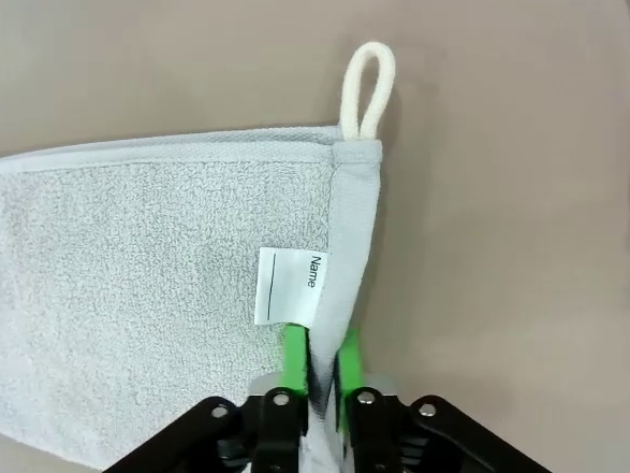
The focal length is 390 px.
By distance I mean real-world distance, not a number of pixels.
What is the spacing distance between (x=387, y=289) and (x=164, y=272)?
9.1 centimetres

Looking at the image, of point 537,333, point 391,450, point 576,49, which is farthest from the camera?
point 537,333

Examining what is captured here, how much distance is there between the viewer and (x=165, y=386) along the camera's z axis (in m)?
0.16

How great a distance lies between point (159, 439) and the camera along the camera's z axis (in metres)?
0.08

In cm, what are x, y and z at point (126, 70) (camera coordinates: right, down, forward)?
(-8.0, -7.1, 14.2)

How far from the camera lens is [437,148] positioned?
141mm

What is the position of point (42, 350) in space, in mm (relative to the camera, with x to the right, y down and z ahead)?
(-145, 60, 165)

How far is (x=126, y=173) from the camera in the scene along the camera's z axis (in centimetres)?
14.4

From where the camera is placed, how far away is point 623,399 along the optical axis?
0.16 m

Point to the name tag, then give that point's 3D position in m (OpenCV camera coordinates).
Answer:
[290, 286], at (-0.009, 0.019, 0.148)

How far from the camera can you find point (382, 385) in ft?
0.36

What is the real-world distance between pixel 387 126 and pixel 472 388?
12.2cm

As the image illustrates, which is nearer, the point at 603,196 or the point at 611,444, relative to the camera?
the point at 603,196

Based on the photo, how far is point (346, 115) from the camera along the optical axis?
0.13 meters

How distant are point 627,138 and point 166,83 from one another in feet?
0.67

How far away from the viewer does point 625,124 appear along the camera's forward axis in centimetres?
13.1

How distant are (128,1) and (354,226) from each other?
0.453ft

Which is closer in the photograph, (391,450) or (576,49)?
(391,450)
